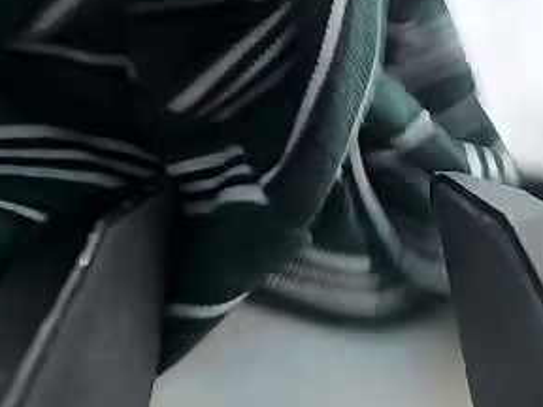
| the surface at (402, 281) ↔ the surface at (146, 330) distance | 53 mm |
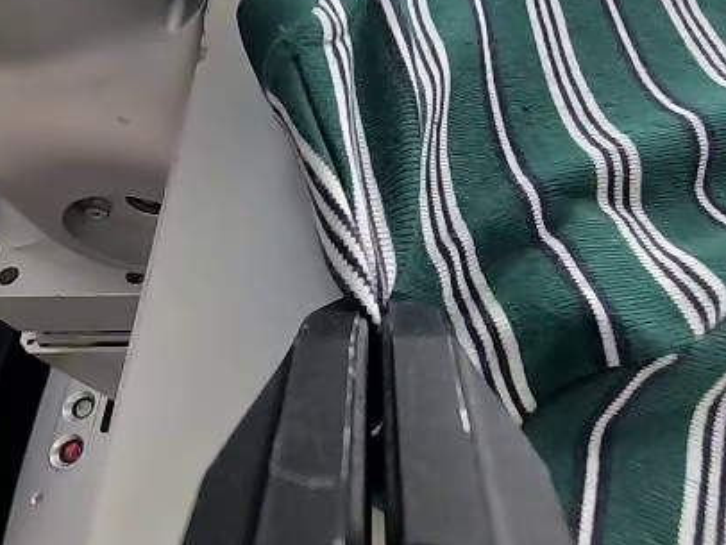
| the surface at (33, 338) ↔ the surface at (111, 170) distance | 159 mm |
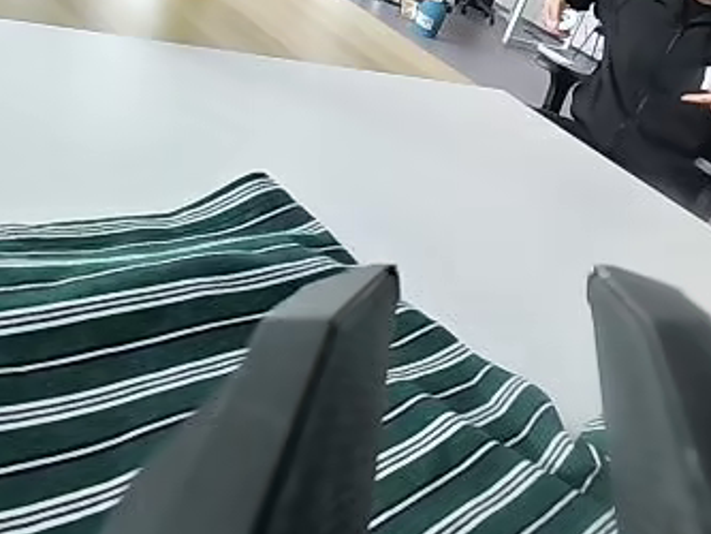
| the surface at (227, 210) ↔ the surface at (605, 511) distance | 225 mm |
